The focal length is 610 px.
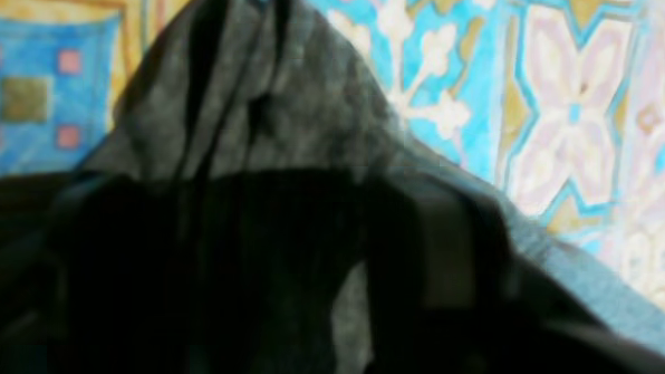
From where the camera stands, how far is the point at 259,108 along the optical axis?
122 millimetres

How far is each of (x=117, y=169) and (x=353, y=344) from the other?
0.062m

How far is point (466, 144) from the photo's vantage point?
0.639ft

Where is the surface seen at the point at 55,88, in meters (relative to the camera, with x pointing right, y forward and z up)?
(-0.054, 0.115, 0.019)

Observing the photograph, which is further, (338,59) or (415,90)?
(415,90)

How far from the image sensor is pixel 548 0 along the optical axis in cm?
21.4

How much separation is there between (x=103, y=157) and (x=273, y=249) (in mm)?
37

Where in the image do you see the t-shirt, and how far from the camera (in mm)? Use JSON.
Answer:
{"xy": [262, 93], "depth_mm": 122}

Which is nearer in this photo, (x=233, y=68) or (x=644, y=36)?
(x=233, y=68)

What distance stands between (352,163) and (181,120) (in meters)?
0.037

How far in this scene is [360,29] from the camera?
0.537 feet

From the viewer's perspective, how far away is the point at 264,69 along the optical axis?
122 mm

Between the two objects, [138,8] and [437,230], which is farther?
[138,8]

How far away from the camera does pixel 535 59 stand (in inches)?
8.39

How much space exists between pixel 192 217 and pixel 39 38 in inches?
1.75

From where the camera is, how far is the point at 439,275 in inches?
3.22

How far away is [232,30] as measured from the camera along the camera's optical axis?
120 mm

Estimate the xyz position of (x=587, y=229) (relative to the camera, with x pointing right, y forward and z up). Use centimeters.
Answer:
(9.7, 24.4, -1.7)
